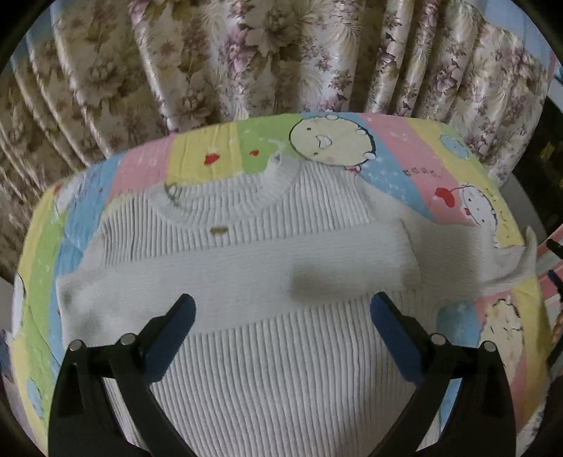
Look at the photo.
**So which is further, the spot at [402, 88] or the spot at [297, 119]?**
the spot at [402, 88]

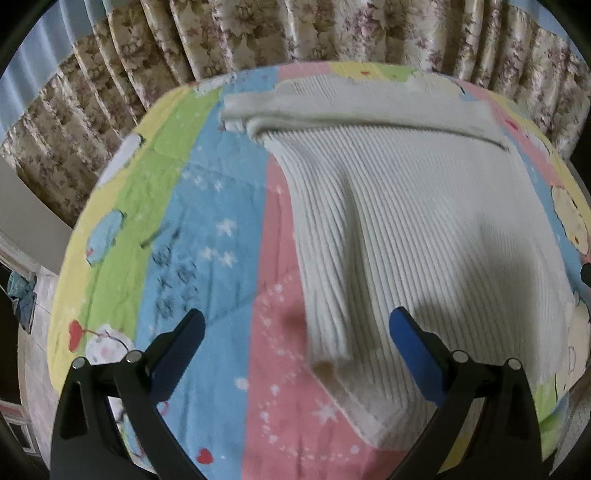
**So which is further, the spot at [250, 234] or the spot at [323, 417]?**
the spot at [250, 234]

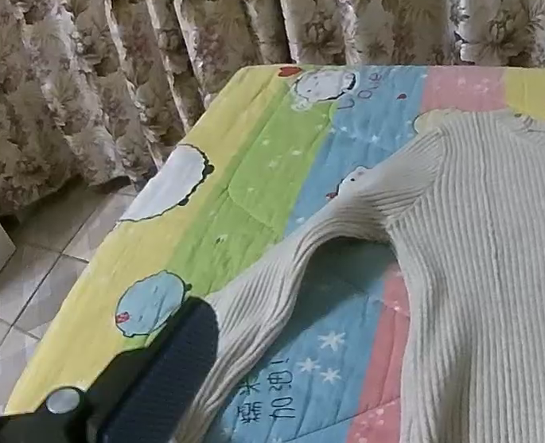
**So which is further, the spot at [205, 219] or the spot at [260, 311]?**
the spot at [205, 219]

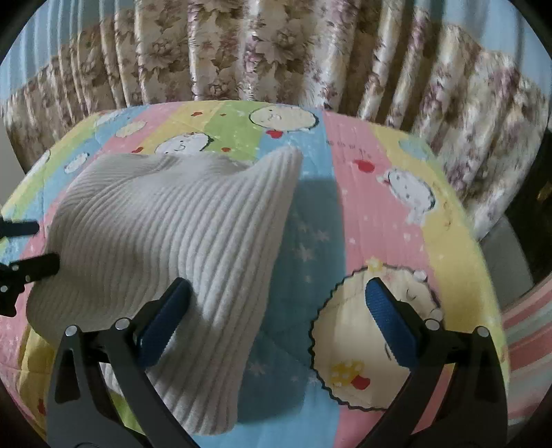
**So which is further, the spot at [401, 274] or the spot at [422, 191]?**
the spot at [422, 191]

